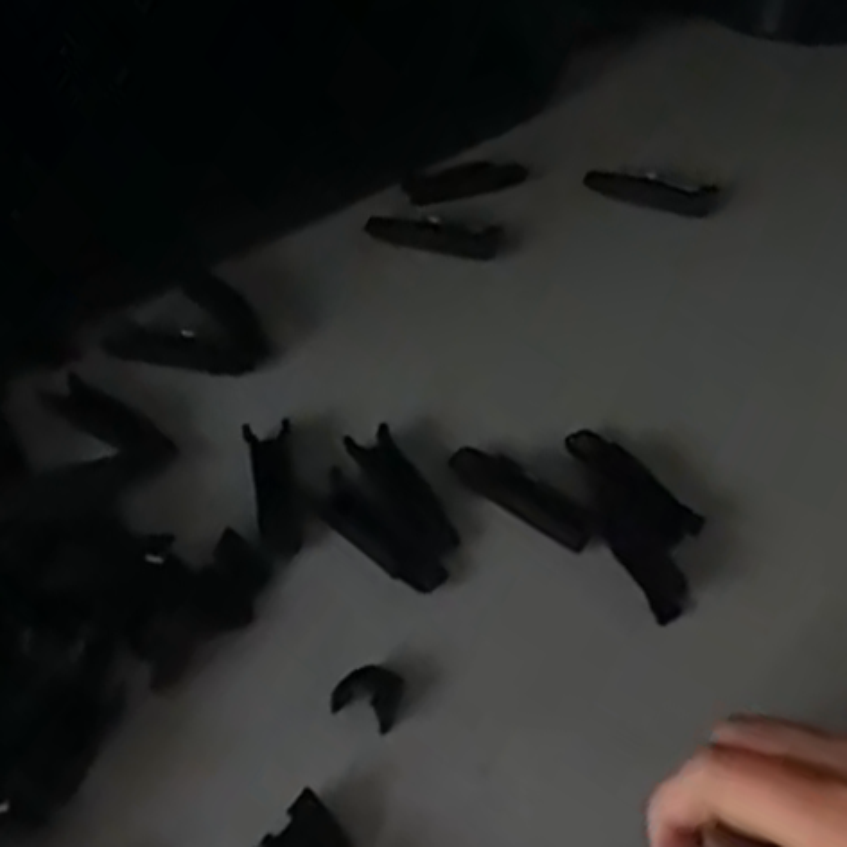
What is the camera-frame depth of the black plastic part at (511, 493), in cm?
45.4
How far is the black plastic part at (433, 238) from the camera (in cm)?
58.0
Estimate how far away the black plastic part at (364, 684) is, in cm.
39.0
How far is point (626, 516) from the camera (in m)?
0.442
